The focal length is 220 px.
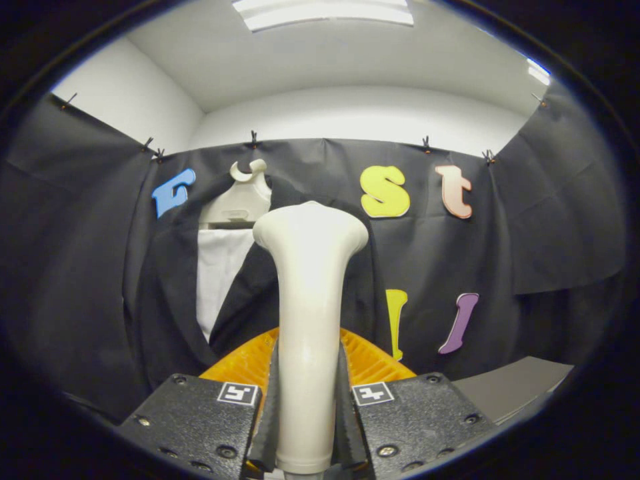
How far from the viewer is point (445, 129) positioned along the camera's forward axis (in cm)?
94.2

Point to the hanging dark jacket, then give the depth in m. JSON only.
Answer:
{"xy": [172, 280], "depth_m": 0.257}

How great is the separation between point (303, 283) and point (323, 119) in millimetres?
1527

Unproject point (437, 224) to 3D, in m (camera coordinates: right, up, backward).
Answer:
(0.475, 0.074, -0.772)

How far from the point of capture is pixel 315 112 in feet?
4.296

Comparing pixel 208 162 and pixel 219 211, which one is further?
pixel 208 162

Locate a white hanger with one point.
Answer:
(239,197)

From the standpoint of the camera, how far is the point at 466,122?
94.9 cm

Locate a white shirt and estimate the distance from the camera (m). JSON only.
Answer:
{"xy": [219, 273], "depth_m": 0.284}

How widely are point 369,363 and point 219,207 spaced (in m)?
0.339

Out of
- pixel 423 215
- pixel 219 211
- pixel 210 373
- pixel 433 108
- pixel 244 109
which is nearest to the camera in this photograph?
pixel 210 373

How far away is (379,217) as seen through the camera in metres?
0.791

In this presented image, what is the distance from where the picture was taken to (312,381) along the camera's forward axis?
0.086m

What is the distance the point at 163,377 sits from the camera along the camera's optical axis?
210 millimetres

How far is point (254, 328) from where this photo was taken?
0.255 metres

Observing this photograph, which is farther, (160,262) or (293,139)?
(293,139)

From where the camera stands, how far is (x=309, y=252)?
135mm

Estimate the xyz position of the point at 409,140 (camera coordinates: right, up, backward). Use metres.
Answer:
(0.478, 0.603, -0.946)

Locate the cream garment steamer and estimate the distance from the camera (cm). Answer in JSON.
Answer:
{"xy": [308, 300], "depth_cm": 11.8}

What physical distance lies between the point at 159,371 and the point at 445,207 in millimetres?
1076

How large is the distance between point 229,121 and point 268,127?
486 mm
